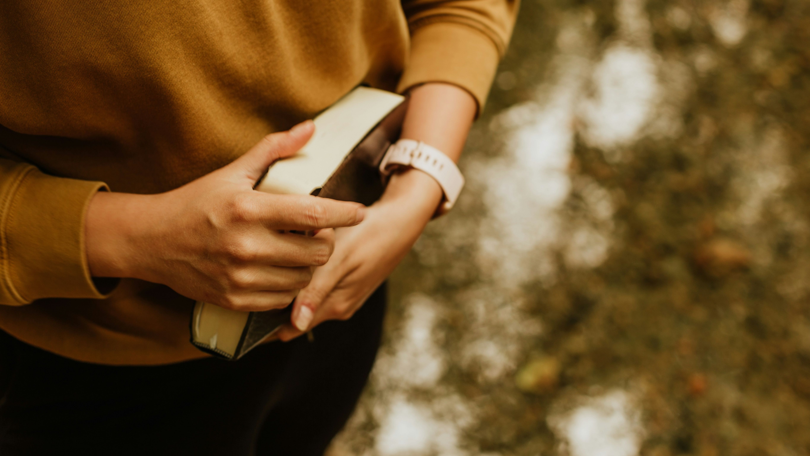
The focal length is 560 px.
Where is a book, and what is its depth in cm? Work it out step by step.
Pixel: (319, 176)
Edges: (212, 354), (385, 91)
Apparent span = √((385 - 212)² + (354 - 91)²) = 315 px
True span ≈ 19.5 cm
Distance from the camera = focal length · true span / apparent span = 560 · 19.5 / 315 = 34.7 cm
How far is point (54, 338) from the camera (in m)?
0.342
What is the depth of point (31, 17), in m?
0.258
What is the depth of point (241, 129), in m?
0.334
